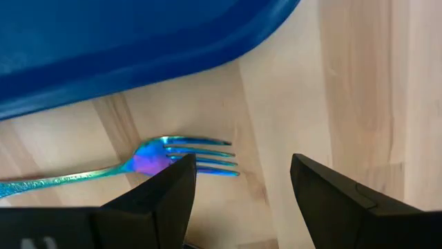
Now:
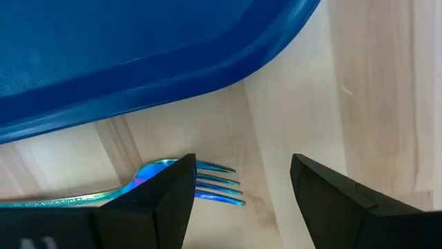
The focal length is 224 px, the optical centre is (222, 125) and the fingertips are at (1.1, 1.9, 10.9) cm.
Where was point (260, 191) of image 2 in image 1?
[253, 166]
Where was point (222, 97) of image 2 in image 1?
[217, 76]
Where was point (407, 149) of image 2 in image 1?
[383, 126]
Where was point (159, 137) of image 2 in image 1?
[157, 114]
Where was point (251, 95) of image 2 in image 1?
[245, 74]
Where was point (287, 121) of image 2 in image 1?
[278, 100]
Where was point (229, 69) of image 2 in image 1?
[223, 49]
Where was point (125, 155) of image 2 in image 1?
[123, 133]
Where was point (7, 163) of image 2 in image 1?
[3, 142]
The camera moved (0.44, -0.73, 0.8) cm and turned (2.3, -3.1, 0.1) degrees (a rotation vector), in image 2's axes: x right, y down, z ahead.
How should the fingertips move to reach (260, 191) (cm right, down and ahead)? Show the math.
Match in image 1: (253, 166)
Lens distortion: small
Without the rotation = (253, 166) rotated by (-2.3, 3.1, -0.1) degrees = (266, 176)
Disparity in y = 176 - 191 = -15 px
Pixels from centre = 176 - 125 = 51 px
Depth = (focal length * move down - pixels from centre * move ahead) / disparity = (224 * (-0.73) - 51 * 0.8) / (-15) = (-163.52 - 40.8) / (-15) = -204.32 / (-15) = 13.6 cm
Right of the camera = (x - centre x) * depth / focal length = (260 - 222) * 13.6 / 224 = 2.3 cm
Down from the camera = (y - centre y) * depth / focal length = (191 - 125) * 13.6 / 224 = 4.0 cm
Offset = (right, down, depth) - fingertips = (2.3, 4.0, 13.6) - (1.1, 1.9, 10.9) = (1.2, 2.1, 2.7) cm
Between the fingers? no
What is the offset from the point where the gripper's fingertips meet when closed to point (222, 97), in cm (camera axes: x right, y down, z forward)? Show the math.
Match in image 1: (217, 76)
Lens distortion: small
Without the rotation = (217, 76) rotated by (-2.3, 3.1, -0.1) degrees = (229, 85)
Disparity in y = 85 - 97 = -12 px
Pixels from centre = 85 - 125 = -40 px
Depth = (focal length * move down - pixels from centre * move ahead) / disparity = (224 * (-0.73) - (-40) * 0.8) / (-12) = (-163.52 - (-32)) / (-12) = -131.52 / (-12) = 11.0 cm
Right of the camera = (x - centre x) * depth / focal length = (222 - 222) * 11.0 / 224 = 0.0 cm
Down from the camera = (y - centre y) * depth / focal length = (97 - 125) * 11.0 / 224 = -1.4 cm
Offset = (right, down, depth) - fingertips = (0.0, -1.4, 11.0) - (1.1, 1.9, 10.9) = (-1.1, -3.3, 0.1) cm
Between the fingers? no
